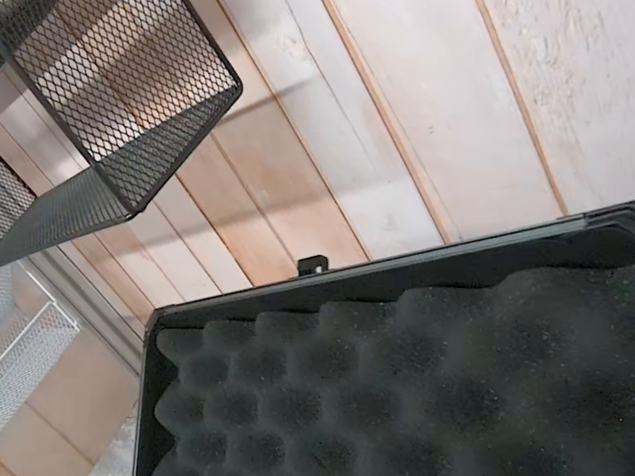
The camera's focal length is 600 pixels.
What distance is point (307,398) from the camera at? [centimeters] 34.6 cm
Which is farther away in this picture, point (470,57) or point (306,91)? point (306,91)
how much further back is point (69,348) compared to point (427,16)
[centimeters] 33.9 cm
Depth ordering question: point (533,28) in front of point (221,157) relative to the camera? yes
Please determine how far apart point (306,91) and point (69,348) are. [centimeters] 46.0 cm
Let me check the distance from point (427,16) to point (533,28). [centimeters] 5.3 cm
